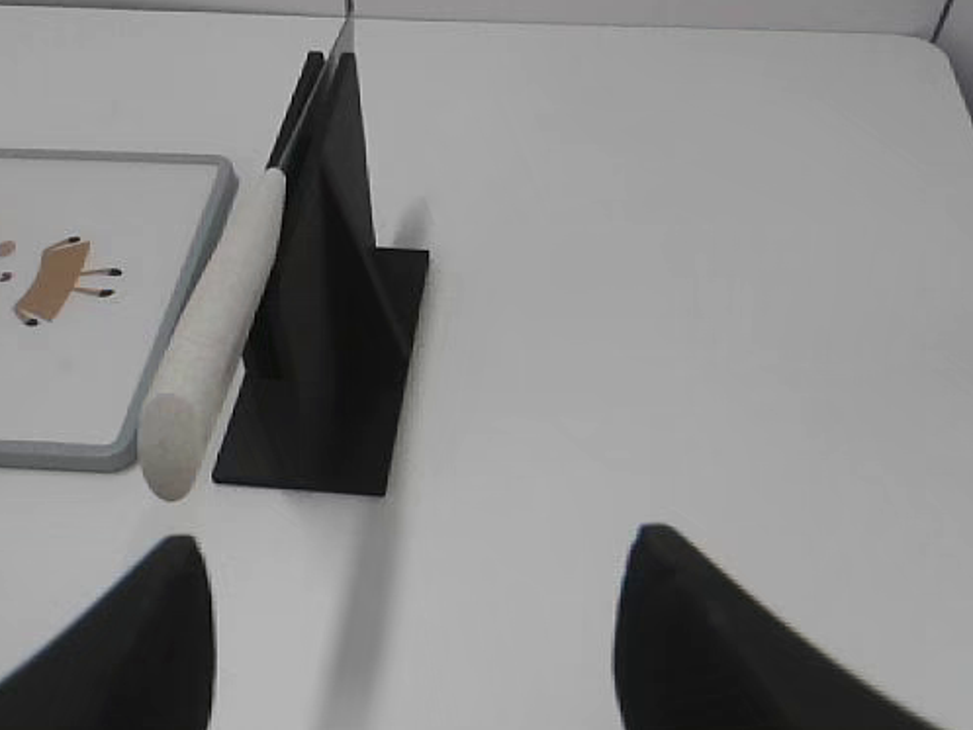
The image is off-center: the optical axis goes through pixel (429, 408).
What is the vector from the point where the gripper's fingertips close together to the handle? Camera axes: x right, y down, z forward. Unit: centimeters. -6.5, -2.9, 14.3
